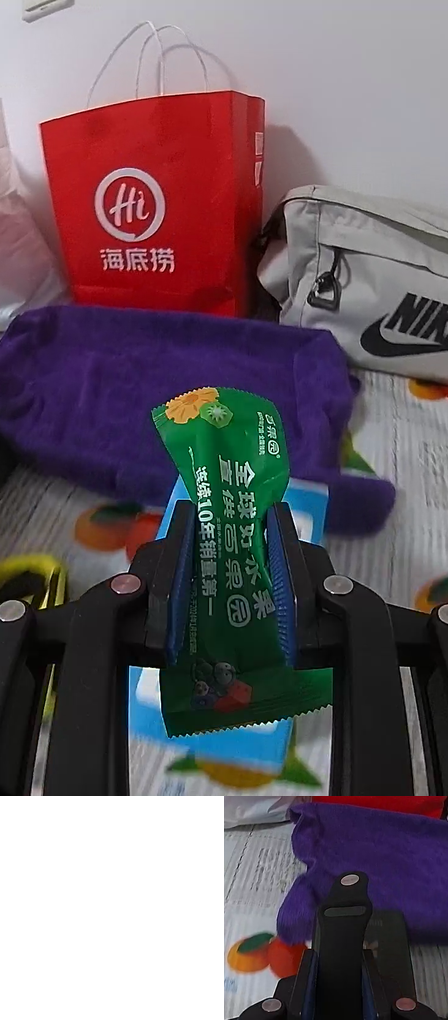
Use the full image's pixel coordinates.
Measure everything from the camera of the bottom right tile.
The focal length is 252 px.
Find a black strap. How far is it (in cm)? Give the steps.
Position in the image: (343, 936)
Opposite edges: (315, 952), (362, 955)
Size in the image = √((362 - 315)² + (955 - 952)²) = 47 px
True size ≈ 2.1 cm
Distance = focal length · true size / size in the image = 252 · 2.1 / 47 = 11.3 cm
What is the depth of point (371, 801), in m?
0.38
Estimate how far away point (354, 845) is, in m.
0.35
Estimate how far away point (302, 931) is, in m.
0.24
